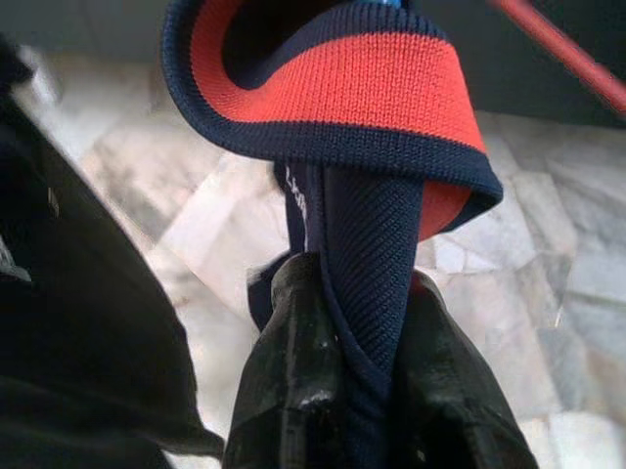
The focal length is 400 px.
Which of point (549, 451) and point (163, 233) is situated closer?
point (549, 451)

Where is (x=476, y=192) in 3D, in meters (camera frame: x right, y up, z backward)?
(0.028, 0.007, -0.071)

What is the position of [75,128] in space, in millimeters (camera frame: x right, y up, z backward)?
(-640, 276, -1037)

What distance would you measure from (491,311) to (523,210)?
1.138ft

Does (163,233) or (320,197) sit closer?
(320,197)

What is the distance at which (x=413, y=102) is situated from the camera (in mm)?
62

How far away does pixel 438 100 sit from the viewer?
0.207ft

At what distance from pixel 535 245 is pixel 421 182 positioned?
1098 mm

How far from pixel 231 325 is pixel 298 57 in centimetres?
80.1

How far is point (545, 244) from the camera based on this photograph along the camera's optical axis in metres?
1.025

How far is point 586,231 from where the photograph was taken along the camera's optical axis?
1.071 m

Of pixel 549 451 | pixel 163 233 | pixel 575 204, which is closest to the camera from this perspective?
pixel 549 451

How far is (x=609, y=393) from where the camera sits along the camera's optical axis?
0.835 metres

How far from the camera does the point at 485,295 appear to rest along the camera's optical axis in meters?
0.919

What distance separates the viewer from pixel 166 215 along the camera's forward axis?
3.083ft

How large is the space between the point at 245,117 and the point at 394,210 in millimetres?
33

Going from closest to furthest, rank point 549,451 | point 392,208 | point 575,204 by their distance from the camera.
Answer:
point 392,208
point 549,451
point 575,204

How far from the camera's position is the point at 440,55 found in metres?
0.064

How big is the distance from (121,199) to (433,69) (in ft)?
3.298

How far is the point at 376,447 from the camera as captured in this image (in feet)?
0.205

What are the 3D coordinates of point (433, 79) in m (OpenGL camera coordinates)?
(0.018, 0.025, -0.063)

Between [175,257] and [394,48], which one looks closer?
[394,48]

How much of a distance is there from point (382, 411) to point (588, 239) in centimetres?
122.1
